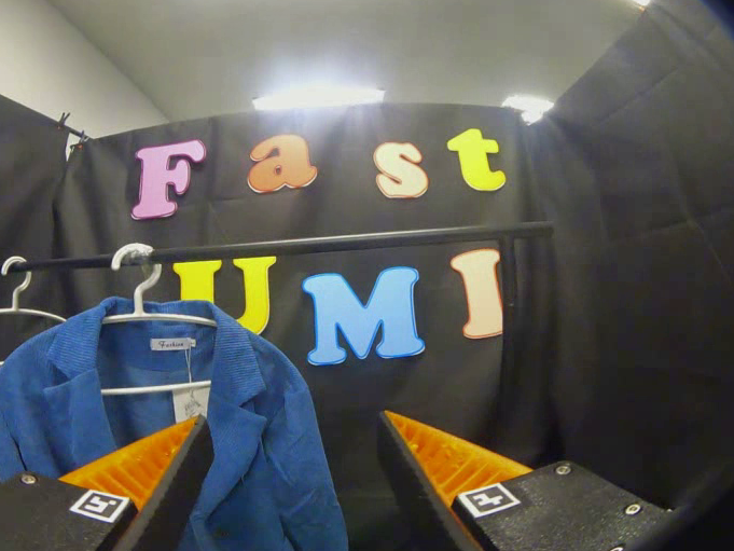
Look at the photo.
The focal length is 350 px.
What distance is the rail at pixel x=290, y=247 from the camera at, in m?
About 0.364 metres
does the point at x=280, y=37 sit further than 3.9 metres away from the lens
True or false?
False
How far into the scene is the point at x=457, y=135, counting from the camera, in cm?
About 120.5 centimetres
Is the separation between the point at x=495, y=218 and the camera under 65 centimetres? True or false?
False
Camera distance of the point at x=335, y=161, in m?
About 1.134 metres
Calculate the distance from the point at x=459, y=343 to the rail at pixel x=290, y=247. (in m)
About 0.837 metres
